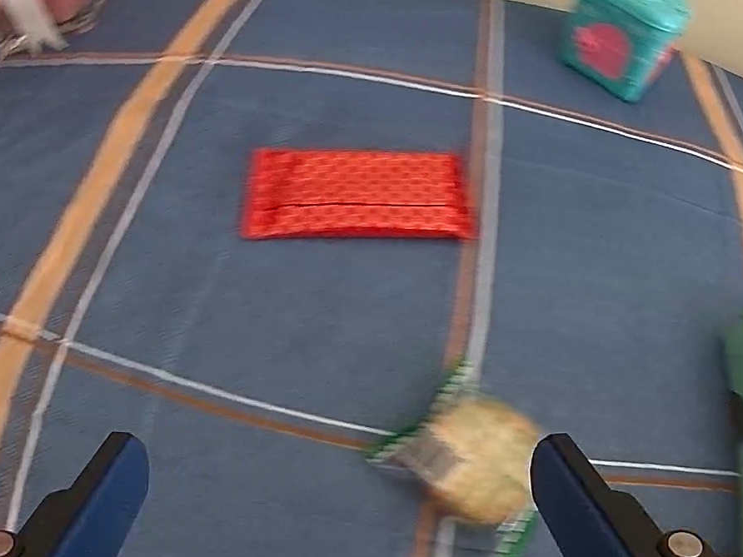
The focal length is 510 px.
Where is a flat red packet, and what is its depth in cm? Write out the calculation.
Pixel: (356, 206)
Endpoints: (243, 194), (470, 195)
Size in the image = √((470 - 243)² + (195 - 194)²) = 227 px
Physical size ≈ 12.4 cm
Distance = focal length · physical size / size in the image = 510 · 12.4 / 227 = 27.9 cm
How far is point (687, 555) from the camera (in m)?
0.062
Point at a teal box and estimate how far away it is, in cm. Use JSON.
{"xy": [622, 27], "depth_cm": 27.8}
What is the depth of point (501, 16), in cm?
36.7
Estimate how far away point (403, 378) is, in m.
0.231
